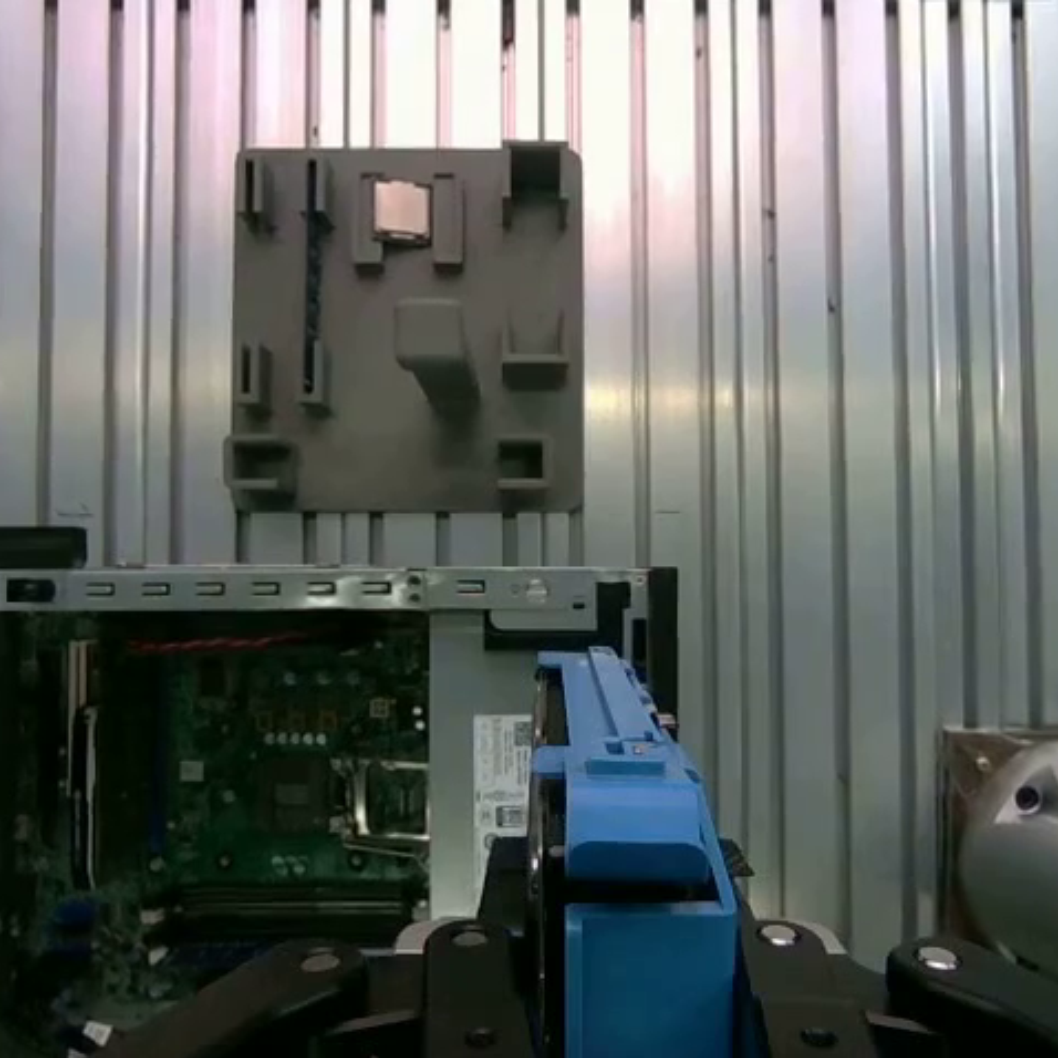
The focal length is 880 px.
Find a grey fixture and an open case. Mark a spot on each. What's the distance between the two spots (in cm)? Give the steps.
Grey fixture: at (408, 322), depth ~ 38.4 cm
Open case: at (246, 665), depth ~ 50.4 cm
Difference in the image plane ~ 20.1 cm
Depth difference = 50.4 - 38.4 = 12.0 cm
Total distance = sqrt(difference in the image plane**2 + depth difference**2) = sqrt(20.1**2 + 12.0**2) = 23.4 cm
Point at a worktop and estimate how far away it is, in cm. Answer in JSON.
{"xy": [844, 333], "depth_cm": 53.6}
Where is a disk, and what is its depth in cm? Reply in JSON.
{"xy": [623, 831], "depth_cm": 11.4}
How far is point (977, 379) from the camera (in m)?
0.537
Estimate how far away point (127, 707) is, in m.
0.459
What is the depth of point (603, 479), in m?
0.530
